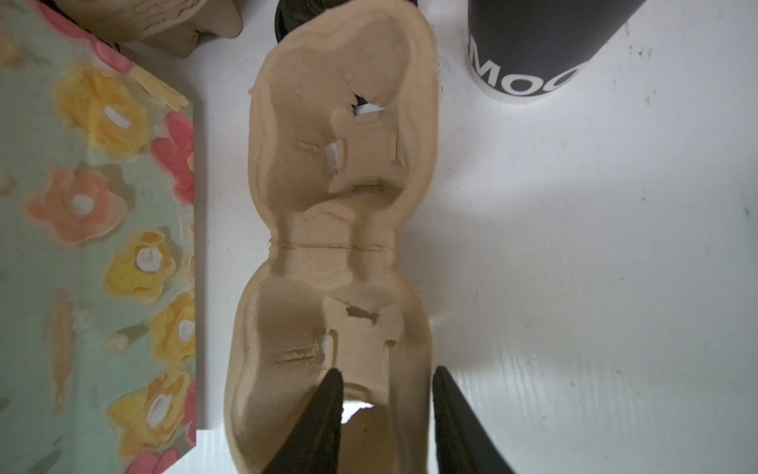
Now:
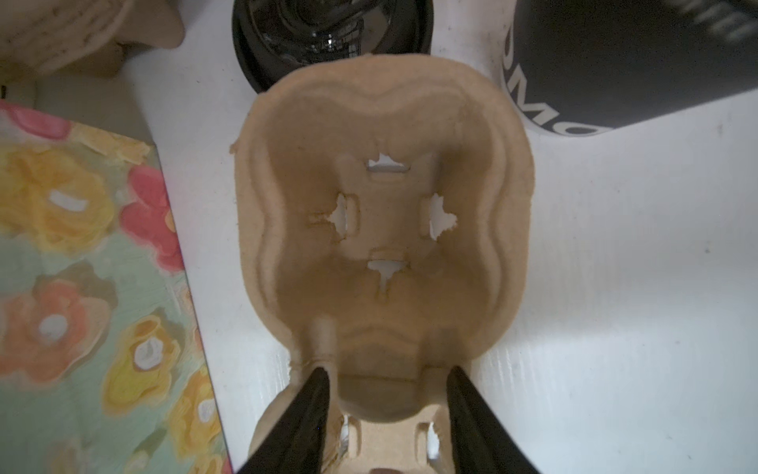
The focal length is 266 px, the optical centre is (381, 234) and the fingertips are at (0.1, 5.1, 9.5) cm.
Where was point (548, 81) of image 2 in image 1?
[491, 42]
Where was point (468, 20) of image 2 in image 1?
[446, 14]
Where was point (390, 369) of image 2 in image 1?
[332, 238]
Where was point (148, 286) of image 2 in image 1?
[161, 205]
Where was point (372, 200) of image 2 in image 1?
[356, 139]
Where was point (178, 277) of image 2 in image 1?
[187, 208]
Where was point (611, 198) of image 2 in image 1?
[559, 152]
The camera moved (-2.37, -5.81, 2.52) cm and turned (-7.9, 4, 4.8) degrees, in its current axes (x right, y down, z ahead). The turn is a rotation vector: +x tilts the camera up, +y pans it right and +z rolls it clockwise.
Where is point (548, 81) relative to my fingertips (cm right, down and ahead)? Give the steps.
In image 1: (491, 42)
Lens distortion: small, but non-square pixels can throw off triangulation
Depth by eye ≈ 9.1 cm
Right of the camera ≈ 5.7 cm
Down from the camera ≈ -4.9 cm
Offset = (right, down, depth) - fingertips = (5.7, -4.9, 9.1) - (0.1, 5.1, 9.5) = (5.6, -10.0, -0.4) cm
Is that point where the fingertips would close? no
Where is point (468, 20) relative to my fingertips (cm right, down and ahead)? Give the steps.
In image 1: (446, 14)
Lens distortion: small, but non-square pixels can throw off triangulation
Depth by eye ≈ 13.3 cm
Right of the camera ≈ 4.3 cm
Down from the camera ≈ -10.0 cm
Offset = (right, down, depth) - fingertips = (4.3, -10.0, 13.3) - (0.1, 5.1, 9.5) = (4.2, -15.1, 3.8) cm
Is that point where the fingertips would close? no
